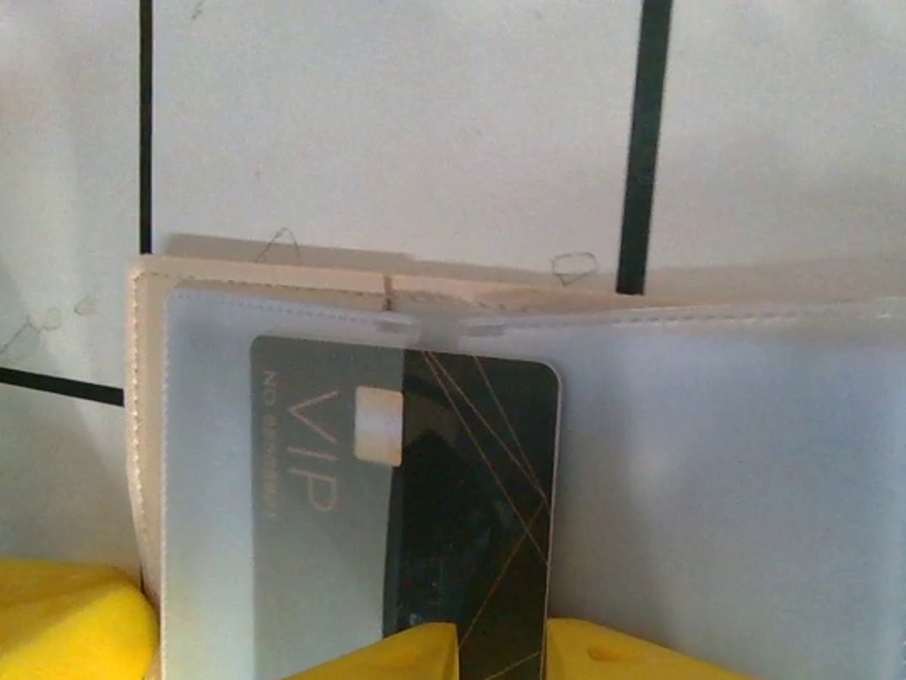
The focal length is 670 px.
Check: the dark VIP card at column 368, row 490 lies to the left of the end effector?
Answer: yes
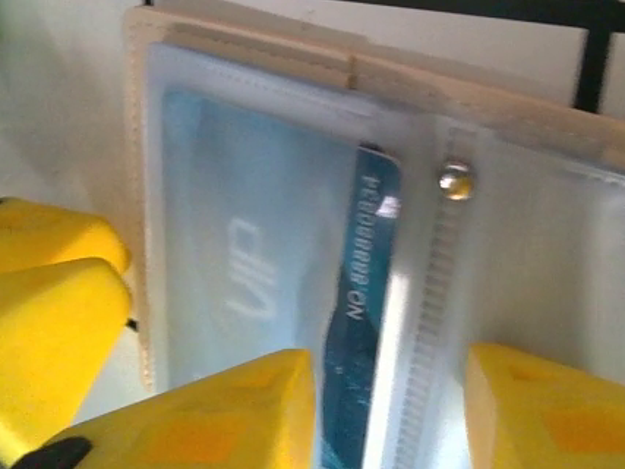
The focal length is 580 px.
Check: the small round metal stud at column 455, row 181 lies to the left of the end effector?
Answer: no
